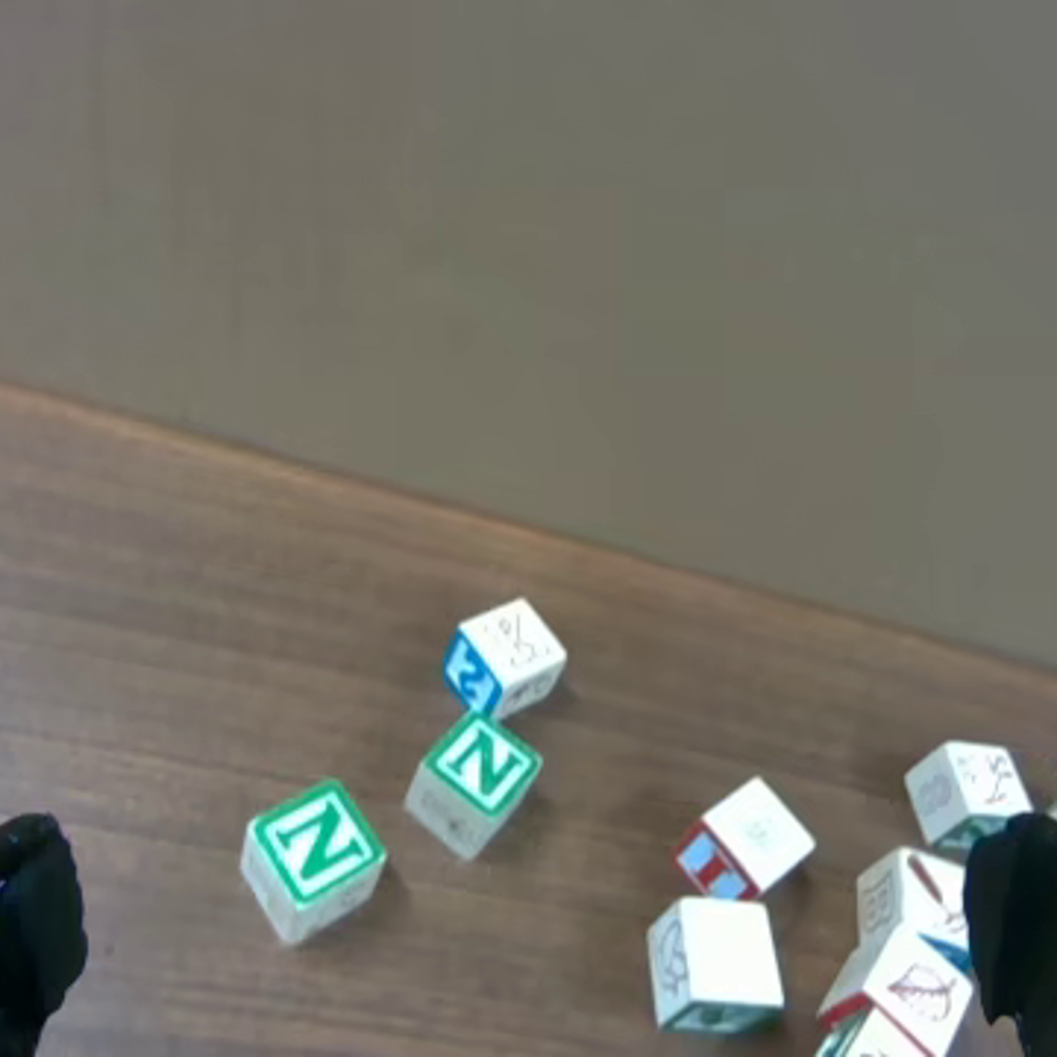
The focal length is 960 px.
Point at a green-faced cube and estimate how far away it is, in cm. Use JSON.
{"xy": [312, 847], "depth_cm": 26.9}
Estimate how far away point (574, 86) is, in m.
0.292
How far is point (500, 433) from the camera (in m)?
0.394
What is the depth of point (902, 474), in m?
0.391
